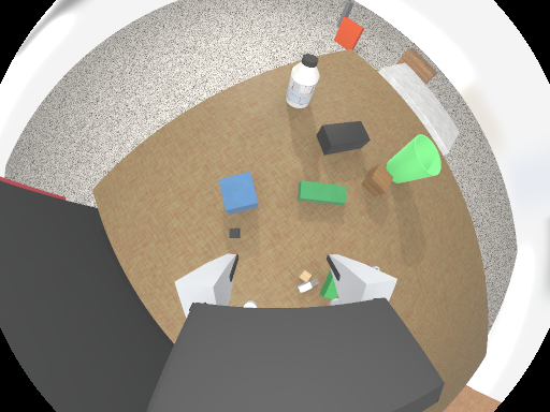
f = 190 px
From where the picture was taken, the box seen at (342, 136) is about 34 centimeters away.
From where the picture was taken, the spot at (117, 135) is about 116 centimeters away.
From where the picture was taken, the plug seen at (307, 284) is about 32 centimeters away.
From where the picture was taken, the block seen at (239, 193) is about 29 centimeters away.
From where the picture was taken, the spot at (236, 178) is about 29 centimeters away.
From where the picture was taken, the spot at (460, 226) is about 39 centimeters away.
